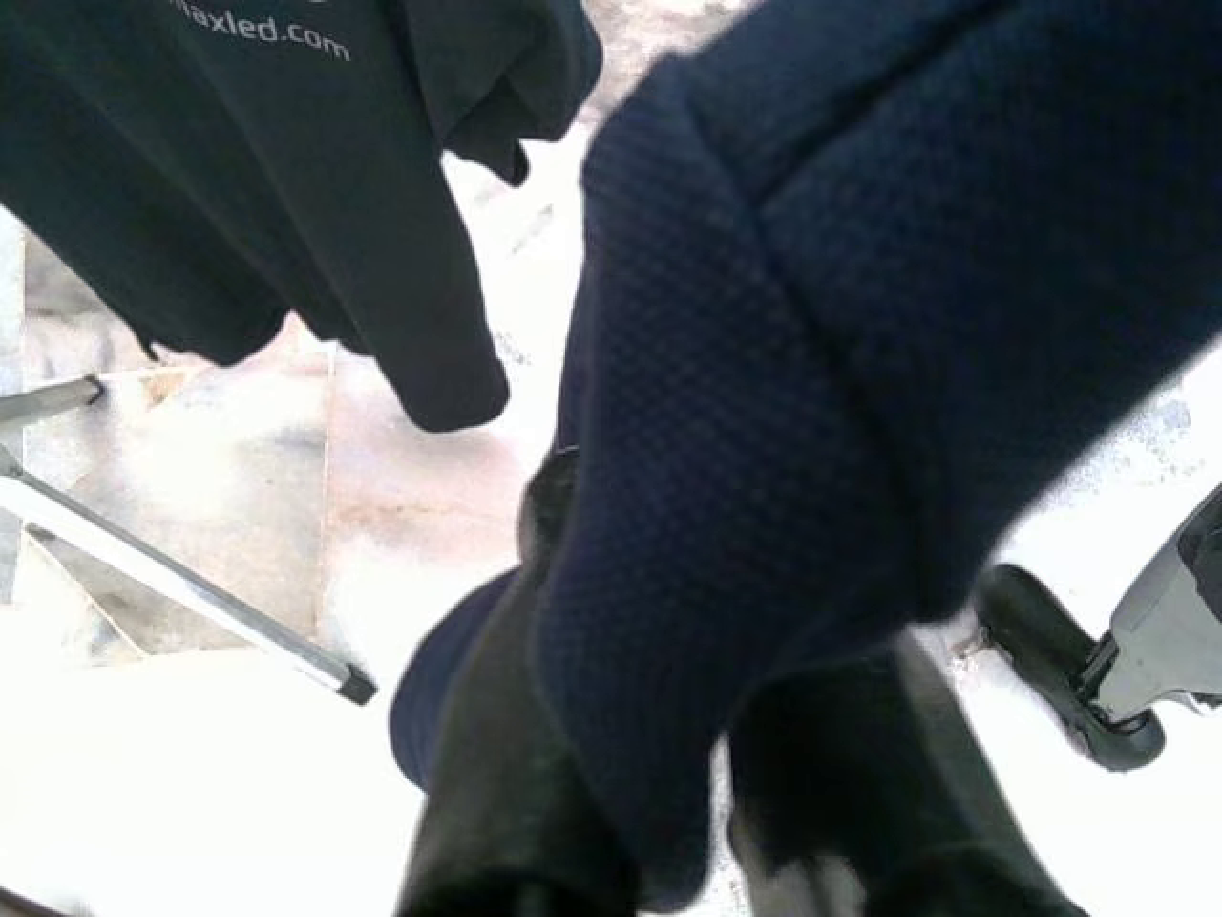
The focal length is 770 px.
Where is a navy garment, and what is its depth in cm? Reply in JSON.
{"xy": [905, 237], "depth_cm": 5.0}
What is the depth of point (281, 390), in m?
0.854
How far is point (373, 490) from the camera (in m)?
0.803
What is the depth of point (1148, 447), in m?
0.736
